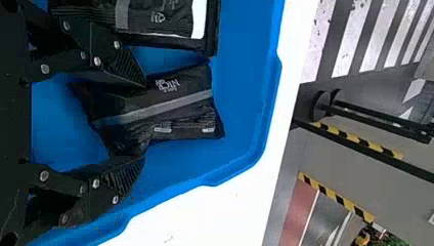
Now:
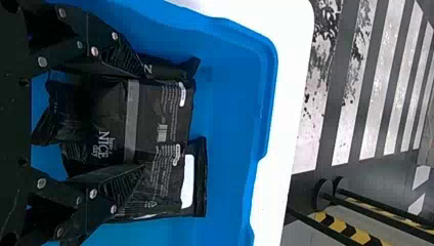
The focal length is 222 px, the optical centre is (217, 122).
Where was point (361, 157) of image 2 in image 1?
[362, 69]
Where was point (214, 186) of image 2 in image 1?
[238, 16]
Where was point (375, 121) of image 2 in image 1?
[382, 29]
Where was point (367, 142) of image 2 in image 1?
[370, 54]
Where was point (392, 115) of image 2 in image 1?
[402, 23]
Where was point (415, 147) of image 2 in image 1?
[416, 59]
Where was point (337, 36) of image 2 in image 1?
out of view
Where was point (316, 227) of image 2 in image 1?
[316, 131]
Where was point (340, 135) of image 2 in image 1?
[344, 45]
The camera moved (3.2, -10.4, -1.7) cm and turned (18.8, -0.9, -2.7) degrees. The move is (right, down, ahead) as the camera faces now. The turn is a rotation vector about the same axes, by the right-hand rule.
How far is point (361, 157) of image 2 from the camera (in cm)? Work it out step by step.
Same point in image 1: (362, 69)
Lens distortion: small
With the camera's turn undone = (362, 69) rotated by (-18.8, 0.9, 2.7) degrees = (365, 150)
Shift in y = 150 - 157 = -7 px, too small to triangulate
Depth by eye ≈ 276.9 cm
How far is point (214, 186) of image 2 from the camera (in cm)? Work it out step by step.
Same point in image 1: (238, 16)
Lens distortion: small
With the camera's turn undone = (238, 16) rotated by (-18.8, 0.9, 2.7) degrees = (242, 97)
Shift in y = 97 - 186 = -89 px
Pixels from centre = 97 - 122 = -25 px
Depth = (focal length × move down - pixels from centre × move ahead) / shift = (222 × (-10.4) - (-25) × (-1.7)) / (-89) = (-2308.8 - 42.5) / (-89) = -2351.3 / (-89) = 26.4 cm
